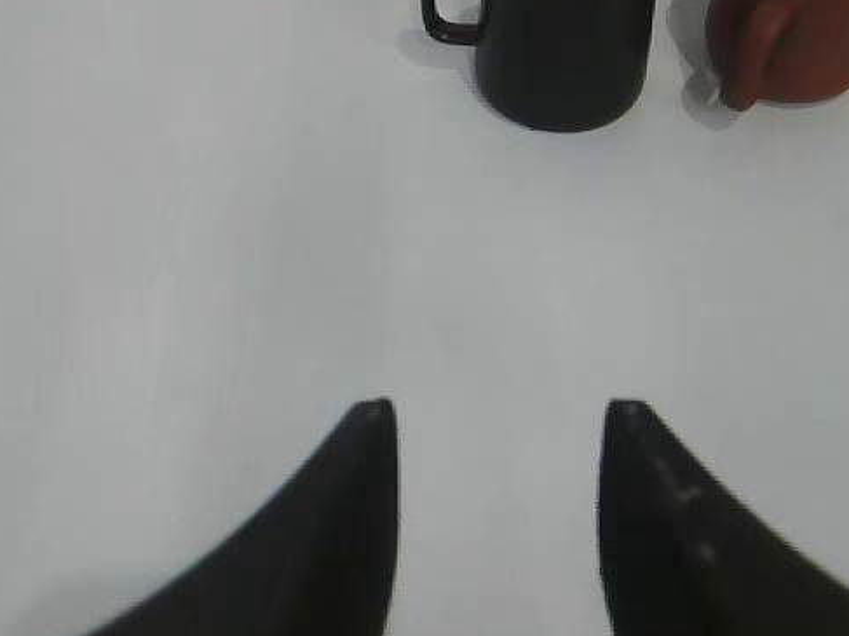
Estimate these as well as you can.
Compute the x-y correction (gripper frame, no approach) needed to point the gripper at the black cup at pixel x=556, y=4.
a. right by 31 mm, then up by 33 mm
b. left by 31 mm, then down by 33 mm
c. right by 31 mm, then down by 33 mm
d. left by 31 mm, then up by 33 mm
a
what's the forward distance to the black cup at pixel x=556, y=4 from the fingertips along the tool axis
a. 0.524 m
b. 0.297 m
b
